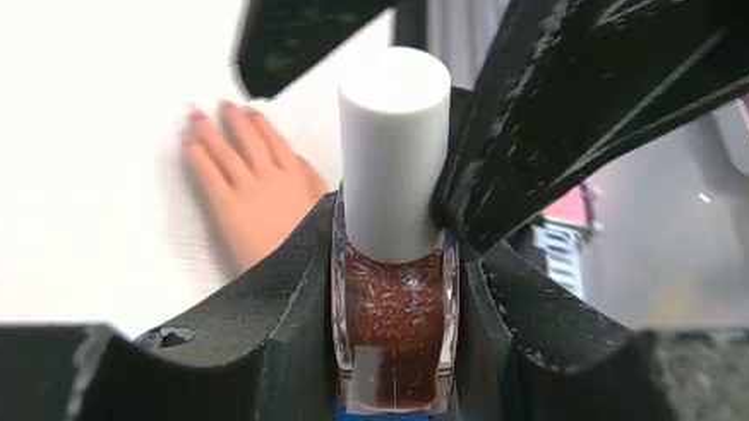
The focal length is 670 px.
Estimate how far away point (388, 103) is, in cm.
9.0
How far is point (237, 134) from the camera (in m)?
0.48
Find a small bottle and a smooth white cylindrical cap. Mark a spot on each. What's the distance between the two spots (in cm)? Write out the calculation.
Small bottle: at (395, 262), depth ≈ 10.9 cm
Smooth white cylindrical cap: at (395, 88), depth ≈ 9.1 cm
Difference in the image plane ≈ 2.7 cm
Depth difference = 10.9 − 9.1 = 1.8 cm
Distance = √(difference in the image plane² + depth difference²) = √(2.7² + 1.8²) = 3.2 cm
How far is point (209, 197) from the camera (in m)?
0.44
